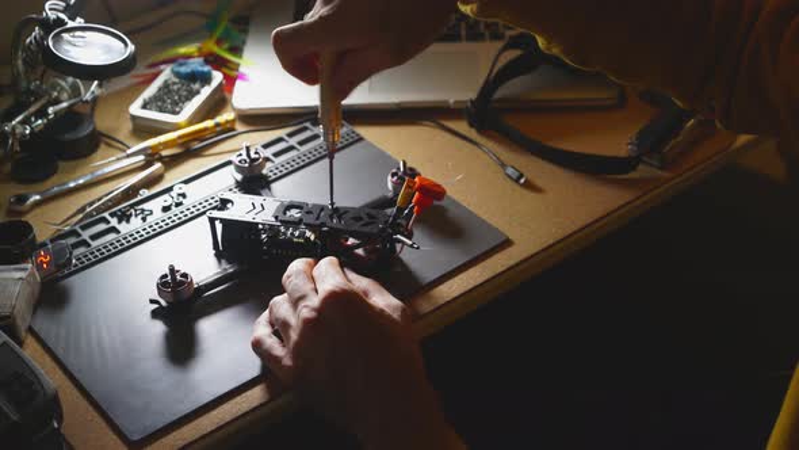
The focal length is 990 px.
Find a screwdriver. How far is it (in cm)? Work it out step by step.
Location: (329, 114)
Endpoints: (327, 53), (333, 209)
Apparent span = sqrt((333 - 327)^2 + (209 - 53)^2) = 156 px
Physical span ≈ 10.7 cm
Depth = focal length * physical span / apparent span = 990 * 10.7 / 156 = 67.9 cm
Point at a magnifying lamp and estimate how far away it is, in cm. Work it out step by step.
Location: (88, 52)
Endpoints: (44, 49), (134, 56)
Apparent span = sqrt((134 - 44)^2 + (56 - 49)^2) = 90 px
Physical span ≈ 7.0 cm
Depth = focal length * physical span / apparent span = 990 * 7.0 / 90 = 77.0 cm
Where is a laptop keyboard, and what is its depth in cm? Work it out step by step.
Location: (474, 30)
Endpoints: (439, 35), (515, 29)
Apparent span = sqrt((515 - 439)^2 + (35 - 29)^2) = 76 px
Physical span ≈ 7.3 cm
Depth = focal length * physical span / apparent span = 990 * 7.3 / 76 = 95.1 cm
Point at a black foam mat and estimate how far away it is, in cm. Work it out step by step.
Location: (220, 327)
Endpoints: (61, 363), (455, 201)
Apparent span = sqrt((455 - 61)^2 + (363 - 201)^2) = 426 px
Physical span ≈ 29.2 cm
Depth = focal length * physical span / apparent span = 990 * 29.2 / 426 = 67.9 cm
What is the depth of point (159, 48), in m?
0.945
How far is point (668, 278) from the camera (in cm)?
111.6
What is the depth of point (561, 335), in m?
1.052
